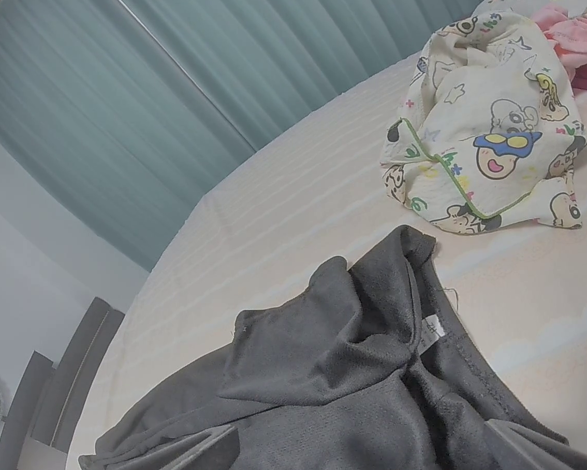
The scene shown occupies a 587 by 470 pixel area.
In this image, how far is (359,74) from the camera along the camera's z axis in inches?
54.15

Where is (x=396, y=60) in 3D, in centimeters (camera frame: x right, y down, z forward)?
(50.1, -97.0, 129.8)

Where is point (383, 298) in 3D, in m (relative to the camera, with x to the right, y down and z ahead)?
(0.059, 0.041, 0.166)

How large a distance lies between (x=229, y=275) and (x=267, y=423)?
292 millimetres

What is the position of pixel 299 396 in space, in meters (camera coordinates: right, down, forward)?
(0.001, 0.100, 0.150)

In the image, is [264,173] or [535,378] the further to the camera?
[264,173]

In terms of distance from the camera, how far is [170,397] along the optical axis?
0.962 ft

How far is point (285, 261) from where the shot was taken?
0.338 metres

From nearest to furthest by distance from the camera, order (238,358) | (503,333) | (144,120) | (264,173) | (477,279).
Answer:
1. (503,333)
2. (477,279)
3. (238,358)
4. (264,173)
5. (144,120)

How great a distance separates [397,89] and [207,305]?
66.4 cm

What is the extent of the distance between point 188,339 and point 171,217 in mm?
1981

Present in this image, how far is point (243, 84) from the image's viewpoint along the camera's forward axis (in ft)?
4.909

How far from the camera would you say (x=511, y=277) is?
0.131 metres

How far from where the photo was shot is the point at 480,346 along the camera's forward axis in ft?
0.384

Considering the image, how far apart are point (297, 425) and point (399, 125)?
0.739 ft

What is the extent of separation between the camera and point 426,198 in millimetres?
200

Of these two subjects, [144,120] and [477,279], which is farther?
[144,120]

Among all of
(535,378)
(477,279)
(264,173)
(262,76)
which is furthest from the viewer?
(262,76)

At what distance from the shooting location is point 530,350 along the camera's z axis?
95 millimetres

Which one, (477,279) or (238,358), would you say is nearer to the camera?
(477,279)

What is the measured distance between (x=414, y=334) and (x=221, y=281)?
0.366 m

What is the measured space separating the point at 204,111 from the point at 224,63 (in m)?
0.311

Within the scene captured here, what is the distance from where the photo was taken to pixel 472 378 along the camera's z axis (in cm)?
10.5
